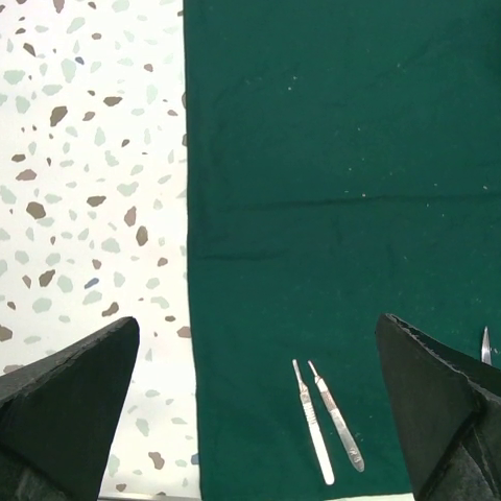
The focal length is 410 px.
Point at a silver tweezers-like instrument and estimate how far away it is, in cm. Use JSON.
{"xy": [343, 433], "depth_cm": 40.1}
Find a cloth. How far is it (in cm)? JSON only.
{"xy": [379, 167], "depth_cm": 42.3}
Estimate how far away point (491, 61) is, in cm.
43.5
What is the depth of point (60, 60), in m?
0.426
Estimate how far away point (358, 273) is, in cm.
41.4
